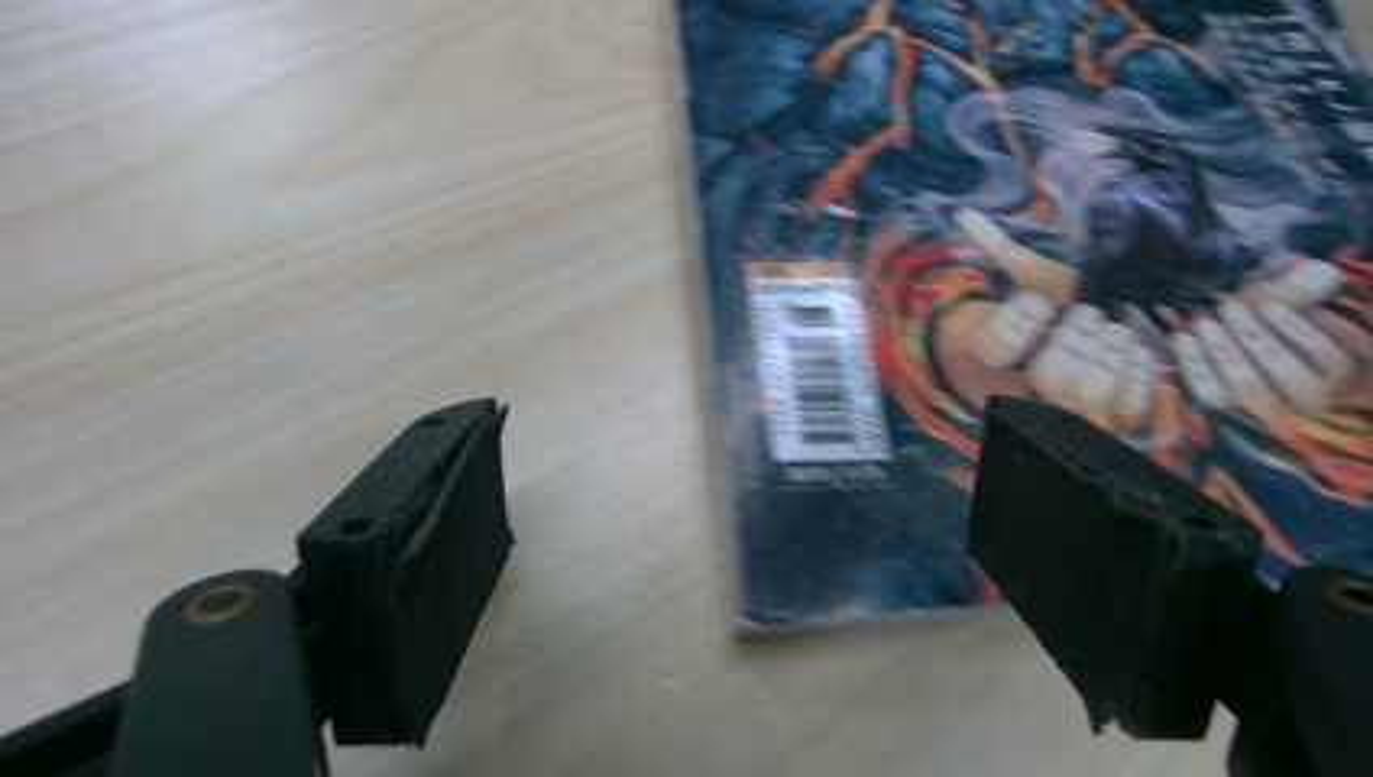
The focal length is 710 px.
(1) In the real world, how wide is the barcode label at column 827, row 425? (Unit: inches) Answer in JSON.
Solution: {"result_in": 0.9}
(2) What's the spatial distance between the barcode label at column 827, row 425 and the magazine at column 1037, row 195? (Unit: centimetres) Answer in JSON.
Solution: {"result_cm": 7.4}
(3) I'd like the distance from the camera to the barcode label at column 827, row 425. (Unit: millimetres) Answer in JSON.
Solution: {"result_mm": 128}
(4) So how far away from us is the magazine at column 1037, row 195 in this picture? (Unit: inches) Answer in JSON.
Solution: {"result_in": 6.0}
